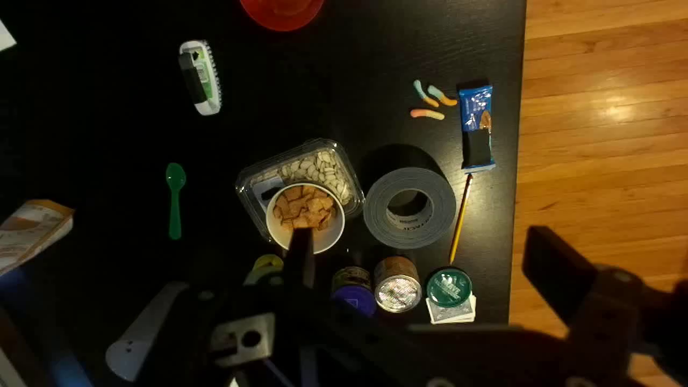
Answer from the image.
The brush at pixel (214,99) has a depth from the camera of 23.3 inches.
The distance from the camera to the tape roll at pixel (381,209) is 26.3 inches.
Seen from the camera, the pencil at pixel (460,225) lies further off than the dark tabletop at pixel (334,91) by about 4.0 inches.
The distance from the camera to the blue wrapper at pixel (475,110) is 24.4 inches.
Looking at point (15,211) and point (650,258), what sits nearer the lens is point (15,211).
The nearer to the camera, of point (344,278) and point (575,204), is point (344,278).
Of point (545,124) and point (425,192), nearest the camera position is point (425,192).
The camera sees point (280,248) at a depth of 29.3 inches.
